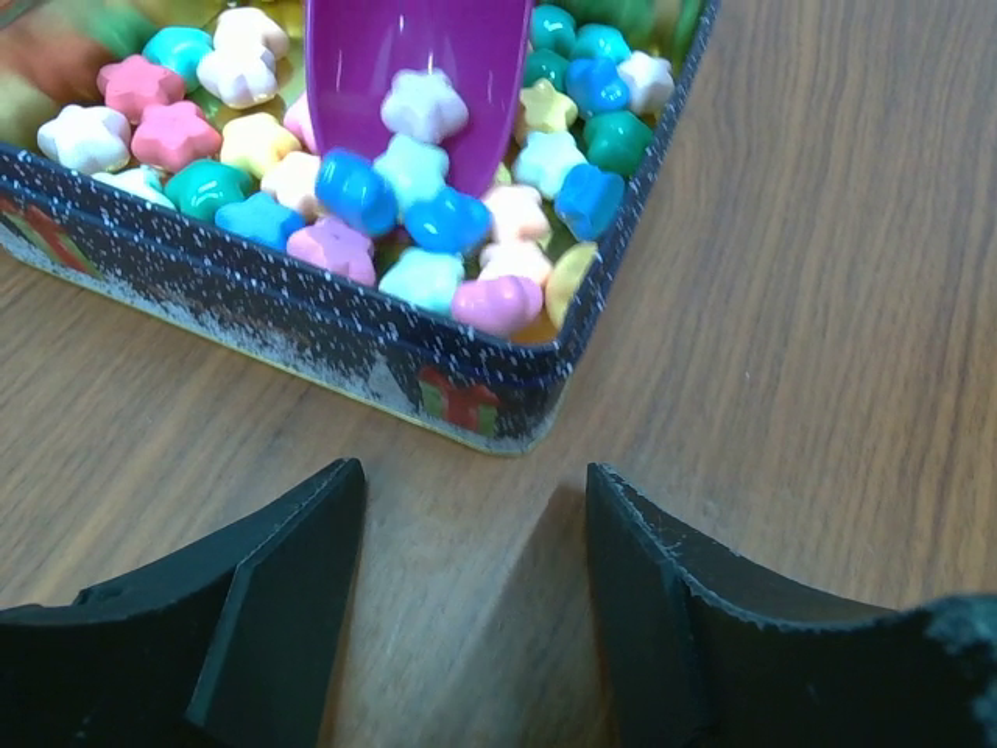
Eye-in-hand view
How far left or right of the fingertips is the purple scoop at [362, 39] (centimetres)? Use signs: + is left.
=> 3.2
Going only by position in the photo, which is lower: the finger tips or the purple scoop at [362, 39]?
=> the finger tips
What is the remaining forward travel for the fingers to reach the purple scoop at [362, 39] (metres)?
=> 0.103
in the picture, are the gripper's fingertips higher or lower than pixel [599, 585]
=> higher
